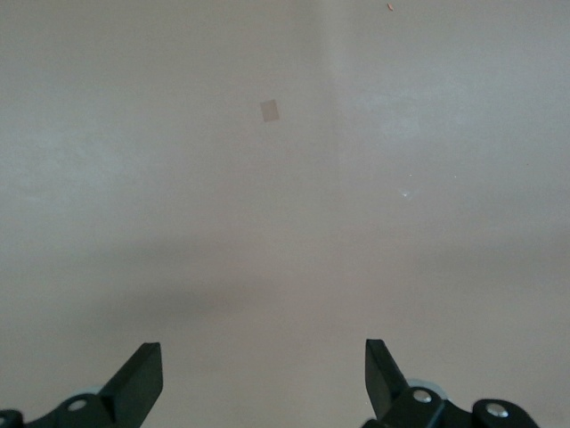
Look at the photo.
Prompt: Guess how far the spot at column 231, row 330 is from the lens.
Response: About 56.5 centimeters.

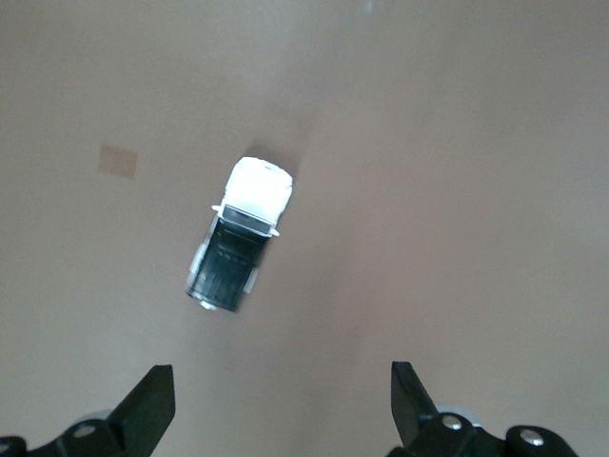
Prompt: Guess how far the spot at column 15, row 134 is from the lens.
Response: About 29.7 centimeters.

